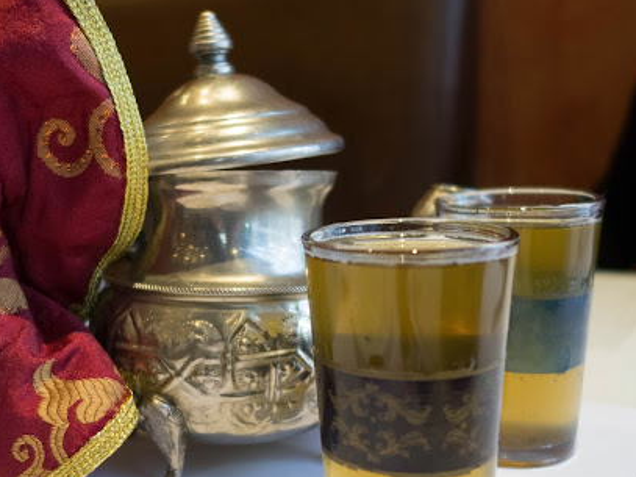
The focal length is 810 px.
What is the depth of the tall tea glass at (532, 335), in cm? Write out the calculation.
Edge pixels: (518, 187), (518, 467)
Real size: about 13.8 cm
Size in the image = 467 - 187 = 280 px
Depth = focal length * real size / size in the image = 810 * 13.8 / 280 = 39.9 cm
